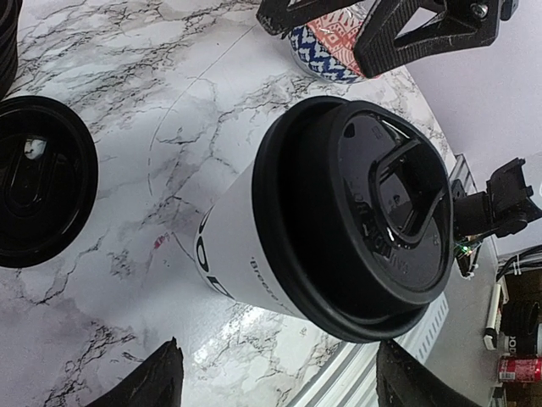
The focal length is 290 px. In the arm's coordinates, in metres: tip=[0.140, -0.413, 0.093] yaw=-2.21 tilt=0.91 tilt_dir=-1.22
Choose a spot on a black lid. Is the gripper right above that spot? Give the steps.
Black lid: pixel (47, 152)
Where the gripper would land: (202, 331)
Offset right in the picture ≈ -0.104 m
Offset up in the picture ≈ 0.092 m
Picture right, in the arm's axes = (cos(yaw), sin(yaw)) = (cos(-2.21), sin(-2.21)) = (-0.597, -0.803)
Picture up, in the arm's axes = (-sin(yaw), cos(yaw)) = (0.803, -0.597)
Move = offset right × picture right + offset up × picture up = -0.104 × (-0.597, -0.803) + 0.092 × (0.803, -0.597) = (0.136, 0.029) m
New position = tip + move = (0.140, -0.413) + (0.136, 0.029) = (0.276, -0.384) m
Distance to move = √(0.136² + 0.029²) = 0.139 m
Lined up (within 0.02 m)? 0.139 ≥ 0.02, so no
